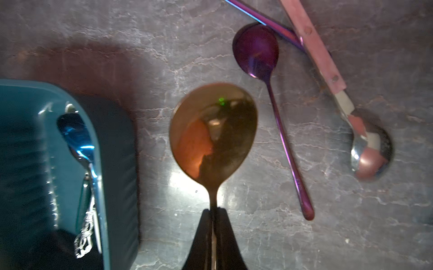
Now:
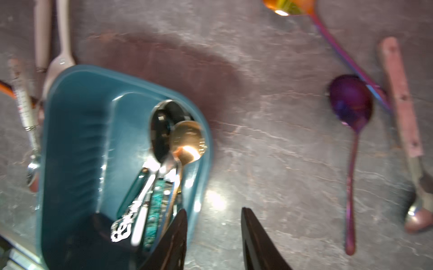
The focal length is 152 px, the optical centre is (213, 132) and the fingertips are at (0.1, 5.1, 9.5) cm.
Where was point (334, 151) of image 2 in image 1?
[261, 109]
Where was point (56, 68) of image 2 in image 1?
out of view
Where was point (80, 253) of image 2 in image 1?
out of view
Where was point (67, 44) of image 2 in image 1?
out of view
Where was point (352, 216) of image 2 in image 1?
[300, 176]
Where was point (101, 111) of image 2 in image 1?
[30, 127]
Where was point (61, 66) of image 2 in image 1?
out of view
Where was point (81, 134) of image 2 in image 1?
[13, 153]
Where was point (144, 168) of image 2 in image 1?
[86, 175]
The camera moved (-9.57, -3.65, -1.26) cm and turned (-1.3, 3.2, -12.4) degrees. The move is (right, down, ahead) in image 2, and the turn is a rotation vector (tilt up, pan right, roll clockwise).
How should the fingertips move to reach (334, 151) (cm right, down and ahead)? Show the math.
Match in image 1: (261, 109)
Lens distortion: small
With the camera's turn undone = (261, 109) rotated by (1.3, -3.2, 12.4) degrees = (256, 116)
Shift in x = 256 - 334 = -78 px
Pixels from centre = 256 - 213 = 43 px
Depth = (focal length × move right - pixels from centre × move ahead) / shift = (152 × (-9.57) - 43 × (-1.26)) / (-78) = (-1454.64 - (-54.18)) / (-78) = -1400.46 / (-78) = 18.0 cm
Right of the camera = (x - centre x) × depth / focal length = (334 - 213) × 18.0 / 152 = 14.3 cm
Down from the camera = (y - centre y) × depth / focal length = (151 - 132) × 18.0 / 152 = 2.2 cm
Offset = (right, down, depth) - fingertips = (14.3, 2.2, 18.0) - (0.1, 5.1, 9.5) = (14.2, -2.9, 8.5) cm
Between the fingers? no
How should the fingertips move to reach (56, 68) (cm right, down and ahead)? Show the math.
Match in image 1: out of view, so can't triangulate
Estimated depth ≈ 19.6 cm
Right of the camera ≈ -20.4 cm
Down from the camera ≈ -7.7 cm
Offset = (right, down, depth) - fingertips = (-20.4, -7.7, 19.6) - (0.1, 5.1, 9.5) = (-20.5, -12.8, 10.1) cm
Between the fingers? no
